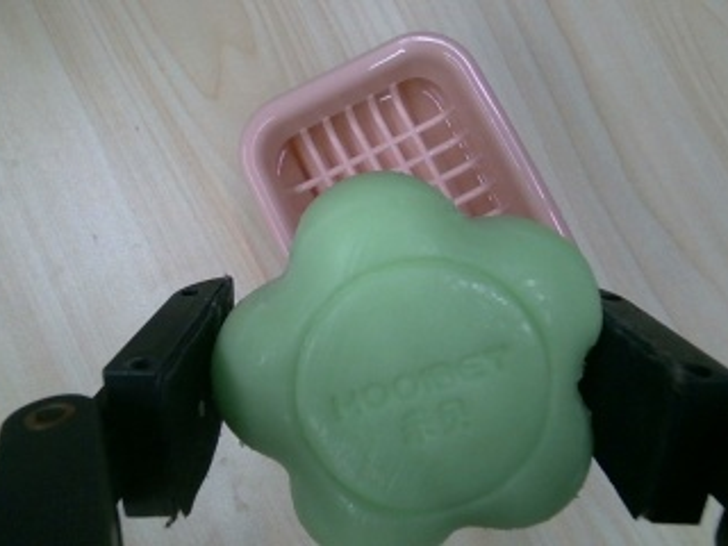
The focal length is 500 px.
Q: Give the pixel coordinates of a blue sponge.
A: I can't answer that: there isn't a blue sponge in the photo.
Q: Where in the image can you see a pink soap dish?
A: [396, 126]
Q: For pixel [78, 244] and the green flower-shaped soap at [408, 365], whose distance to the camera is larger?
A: Given pixel [78, 244] and the green flower-shaped soap at [408, 365], the farther one from the lens is pixel [78, 244].
